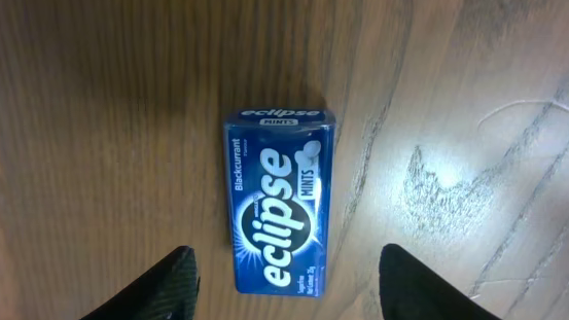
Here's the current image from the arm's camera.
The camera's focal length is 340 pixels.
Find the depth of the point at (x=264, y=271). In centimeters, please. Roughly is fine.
14 centimeters.
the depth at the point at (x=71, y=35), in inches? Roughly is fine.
5 inches.
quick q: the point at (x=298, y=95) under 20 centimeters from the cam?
Yes.
